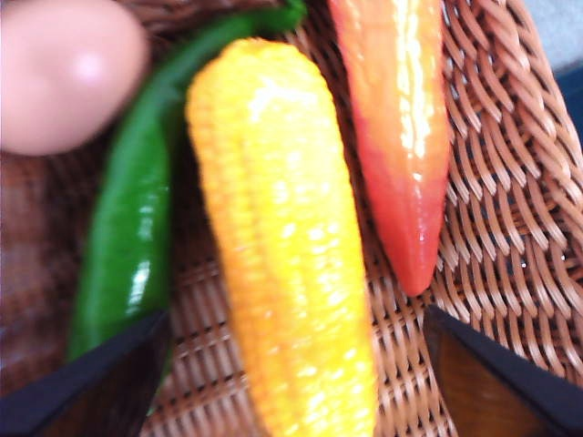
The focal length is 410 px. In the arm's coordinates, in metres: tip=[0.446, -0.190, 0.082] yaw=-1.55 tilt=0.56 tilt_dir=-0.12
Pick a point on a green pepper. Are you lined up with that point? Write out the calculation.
Green pepper: pixel (124, 286)
Where the gripper would land: (301, 318)
Error right in the image ≈ -0.054 m
Error up in the image ≈ 0.009 m
Image right, in the arm's axes = (cos(yaw), sin(yaw)) = (cos(-1.55), sin(-1.55)) = (0.021, -1.000)
Image up, in the arm's axes = (-sin(yaw), cos(yaw)) = (1.000, 0.021)
Move = error right × image right + error up × image up = -0.054 × (0.021, -1.000) + 0.009 × (1.000, 0.021) = (0.008, 0.054) m
Target = tip + move = (0.446, -0.190) + (0.008, 0.054) = (0.454, -0.136) m
Distance to move = √(0.008² + 0.054²) = 0.055 m
Lined up (within 0.02 m)? 0.055 ≥ 0.02, so no
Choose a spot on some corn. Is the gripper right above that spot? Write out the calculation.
Corn: pixel (261, 116)
Where the gripper would land: (301, 318)
Error right in the image ≈ -0.012 m
Error up in the image ≈ 0.057 m
Image right, in the arm's axes = (cos(yaw), sin(yaw)) = (cos(-1.55), sin(-1.55)) = (0.021, -1.000)
Image up, in the arm's axes = (-sin(yaw), cos(yaw)) = (1.000, 0.021)
Move = error right × image right + error up × image up = -0.012 × (0.021, -1.000) + 0.057 × (1.000, 0.021) = (0.057, 0.013) m
Target = tip + move = (0.446, -0.190) + (0.057, 0.013) = (0.503, -0.177) m
Distance to move = √(0.057² + 0.013²) = 0.058 m
Lined up (within 0.02 m)? 0.058 ≥ 0.02, so no
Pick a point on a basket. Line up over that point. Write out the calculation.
Basket: pixel (508, 278)
Where the gripper would land: (301, 318)
Error right in the image ≈ 0.074 m
Error up in the image ≈ 0.012 m
Image right, in the arm's axes = (cos(yaw), sin(yaw)) = (cos(-1.55), sin(-1.55)) = (0.021, -1.000)
Image up, in the arm's axes = (-sin(yaw), cos(yaw)) = (1.000, 0.021)
Move = error right × image right + error up × image up = 0.074 × (0.021, -1.000) + 0.012 × (1.000, 0.021) = (0.014, -0.074) m
Target = tip + move = (0.446, -0.190) + (0.014, -0.074) = (0.460, -0.264) m
Distance to move = √(0.014² + (-0.074)²) = 0.075 m
Lined up before moving (within 0.02 m)? 0.075 ≥ 0.02, so no
